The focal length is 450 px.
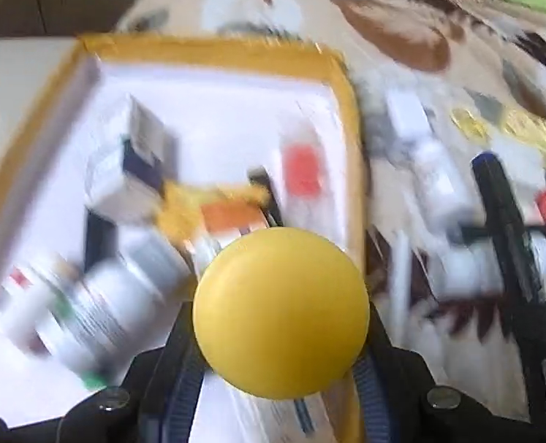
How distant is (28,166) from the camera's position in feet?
0.936

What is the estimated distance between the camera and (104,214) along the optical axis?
10.06 inches

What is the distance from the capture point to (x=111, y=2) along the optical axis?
1148 mm

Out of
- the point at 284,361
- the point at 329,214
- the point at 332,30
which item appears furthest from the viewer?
the point at 332,30

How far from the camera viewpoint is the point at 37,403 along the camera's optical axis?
208mm

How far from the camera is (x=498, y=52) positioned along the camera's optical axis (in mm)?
423

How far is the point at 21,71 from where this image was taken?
3.719 feet

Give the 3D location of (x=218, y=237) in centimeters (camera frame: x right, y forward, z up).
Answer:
(-2.6, 21.0, -0.8)

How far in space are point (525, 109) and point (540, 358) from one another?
0.303 metres

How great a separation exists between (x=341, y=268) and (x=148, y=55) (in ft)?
1.035

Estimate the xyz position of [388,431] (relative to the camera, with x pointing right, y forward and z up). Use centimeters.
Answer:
(2.1, 7.7, -4.0)

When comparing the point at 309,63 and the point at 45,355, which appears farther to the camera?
the point at 309,63

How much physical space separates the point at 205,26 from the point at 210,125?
16.0 cm

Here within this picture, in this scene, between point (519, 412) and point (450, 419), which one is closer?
point (450, 419)

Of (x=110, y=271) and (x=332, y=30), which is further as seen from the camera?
(x=332, y=30)

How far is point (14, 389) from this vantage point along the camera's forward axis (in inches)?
8.29

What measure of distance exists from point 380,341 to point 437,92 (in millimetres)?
334

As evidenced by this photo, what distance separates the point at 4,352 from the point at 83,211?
0.108 m

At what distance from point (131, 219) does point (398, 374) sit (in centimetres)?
20.9

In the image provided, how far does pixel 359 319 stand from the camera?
0.098 m

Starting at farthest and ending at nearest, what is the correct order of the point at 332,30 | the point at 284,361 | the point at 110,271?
the point at 332,30
the point at 110,271
the point at 284,361

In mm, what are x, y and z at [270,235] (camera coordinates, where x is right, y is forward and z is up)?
(-1, 98, -3)

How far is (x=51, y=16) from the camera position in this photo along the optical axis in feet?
3.911
